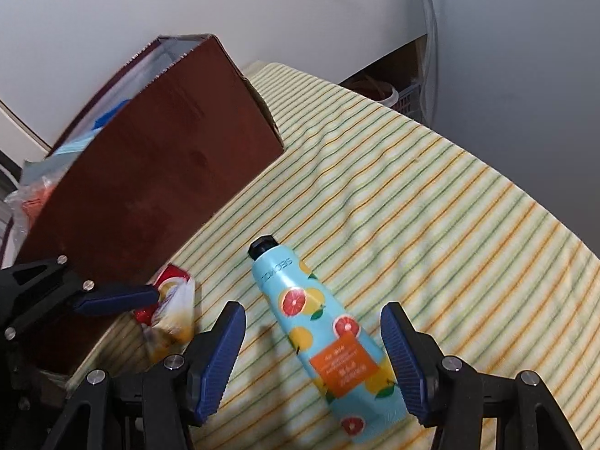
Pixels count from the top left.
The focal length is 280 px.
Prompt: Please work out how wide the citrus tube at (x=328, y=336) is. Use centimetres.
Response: 2.9 cm

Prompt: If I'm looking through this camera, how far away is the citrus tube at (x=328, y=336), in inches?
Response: 4.4 in

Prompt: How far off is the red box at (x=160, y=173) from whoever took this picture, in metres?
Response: 0.138 m

